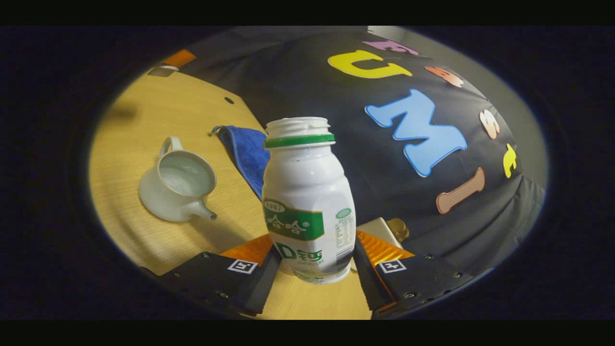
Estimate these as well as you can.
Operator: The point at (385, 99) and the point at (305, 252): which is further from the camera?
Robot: point at (385, 99)
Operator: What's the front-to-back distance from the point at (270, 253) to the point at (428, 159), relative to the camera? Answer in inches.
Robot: 10.9
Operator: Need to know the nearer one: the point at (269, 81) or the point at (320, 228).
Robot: point at (320, 228)
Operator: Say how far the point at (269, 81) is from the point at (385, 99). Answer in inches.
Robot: 19.3
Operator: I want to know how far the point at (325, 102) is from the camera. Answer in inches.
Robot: 16.7
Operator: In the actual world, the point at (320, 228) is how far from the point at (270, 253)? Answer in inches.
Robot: 2.0
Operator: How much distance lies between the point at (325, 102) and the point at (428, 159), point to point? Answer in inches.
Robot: 17.4
